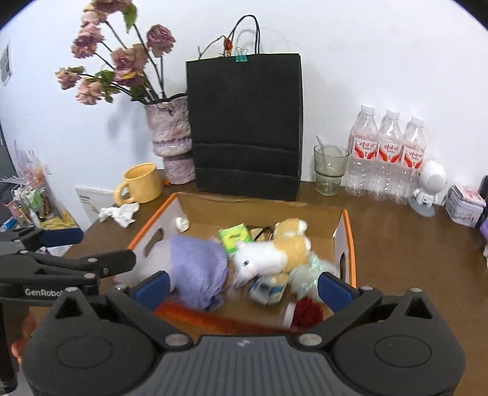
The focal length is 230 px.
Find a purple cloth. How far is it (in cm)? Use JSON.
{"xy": [199, 263], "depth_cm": 33.0}
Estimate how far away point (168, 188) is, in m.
0.612
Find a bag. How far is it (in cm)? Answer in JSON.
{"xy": [246, 107], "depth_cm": 42.9}
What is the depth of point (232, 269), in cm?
36.9
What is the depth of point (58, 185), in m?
1.162
